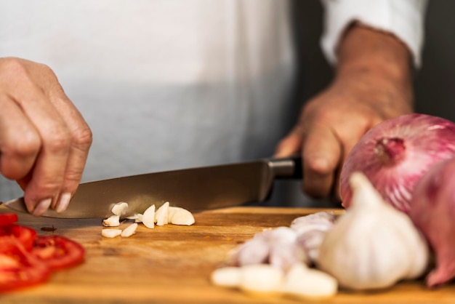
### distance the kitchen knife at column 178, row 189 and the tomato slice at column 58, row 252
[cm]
~15.5 centimeters

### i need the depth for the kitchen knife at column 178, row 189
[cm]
~77.9 centimeters

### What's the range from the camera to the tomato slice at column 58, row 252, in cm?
~64.7 centimeters

